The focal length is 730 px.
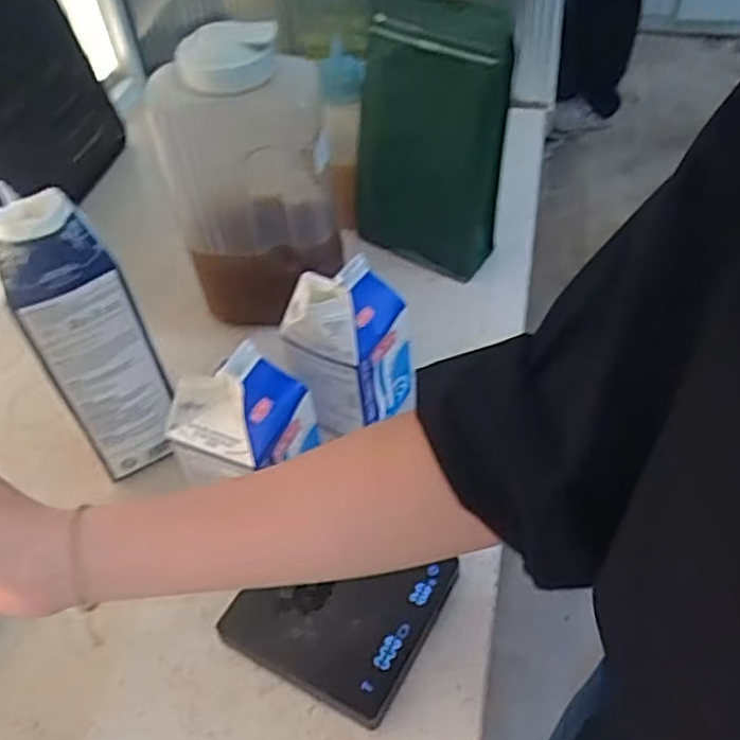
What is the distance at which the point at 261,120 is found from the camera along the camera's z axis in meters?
0.520

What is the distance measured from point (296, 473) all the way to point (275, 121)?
11.11 inches

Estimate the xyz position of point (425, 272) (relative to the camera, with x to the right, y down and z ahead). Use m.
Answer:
(0.054, -0.094, 0.710)

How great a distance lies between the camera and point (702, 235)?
0.253 metres

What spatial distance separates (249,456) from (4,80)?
0.513 m

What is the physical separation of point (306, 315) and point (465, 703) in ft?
0.891

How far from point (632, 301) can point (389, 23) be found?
0.423 meters

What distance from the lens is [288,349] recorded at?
21.81 inches

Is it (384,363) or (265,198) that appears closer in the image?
(384,363)

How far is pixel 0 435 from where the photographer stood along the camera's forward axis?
2.094 ft

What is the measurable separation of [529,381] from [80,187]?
27.74 inches

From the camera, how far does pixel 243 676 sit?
18.93 inches

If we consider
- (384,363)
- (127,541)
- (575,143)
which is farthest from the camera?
(575,143)

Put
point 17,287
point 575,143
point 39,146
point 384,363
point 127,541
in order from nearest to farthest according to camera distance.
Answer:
point 127,541 → point 17,287 → point 384,363 → point 39,146 → point 575,143

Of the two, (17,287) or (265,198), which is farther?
(265,198)

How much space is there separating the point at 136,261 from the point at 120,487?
0.292 metres

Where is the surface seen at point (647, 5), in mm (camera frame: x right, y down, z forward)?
(764, -1004, 1992)

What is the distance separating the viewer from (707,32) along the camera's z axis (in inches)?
85.81

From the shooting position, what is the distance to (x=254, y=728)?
18.16 inches

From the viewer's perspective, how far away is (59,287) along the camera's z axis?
0.450 meters

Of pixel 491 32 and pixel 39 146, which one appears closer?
pixel 491 32

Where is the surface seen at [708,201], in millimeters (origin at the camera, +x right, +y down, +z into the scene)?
(119, -59, 252)

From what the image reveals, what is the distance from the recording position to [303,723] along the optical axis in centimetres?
45.9
